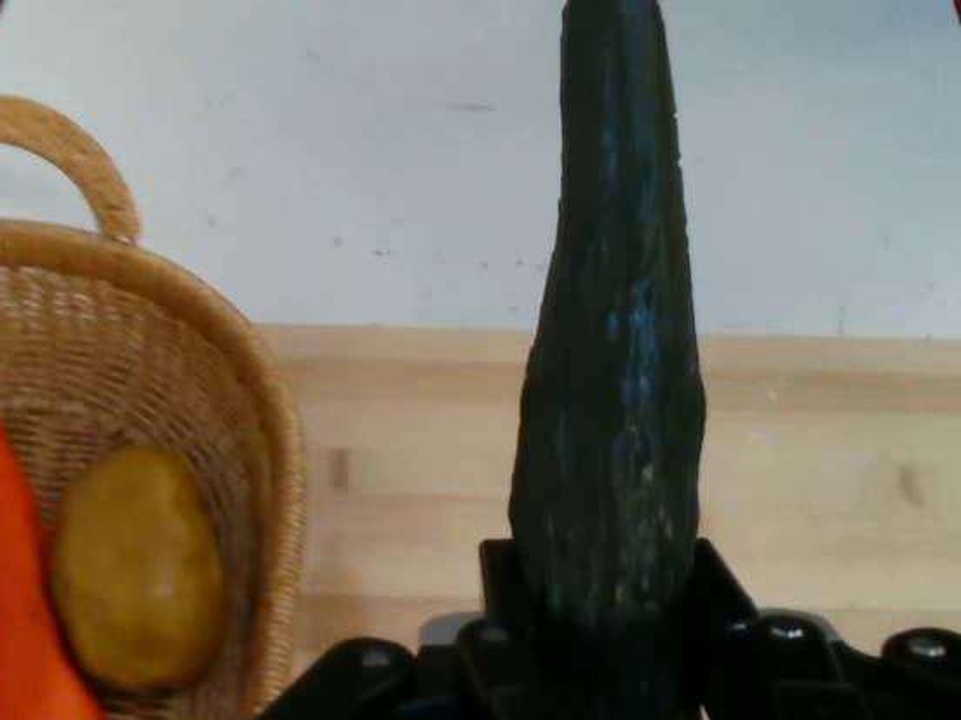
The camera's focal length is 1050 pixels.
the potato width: 0.059 meters.
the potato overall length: 0.088 meters.
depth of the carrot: 0.366 meters.
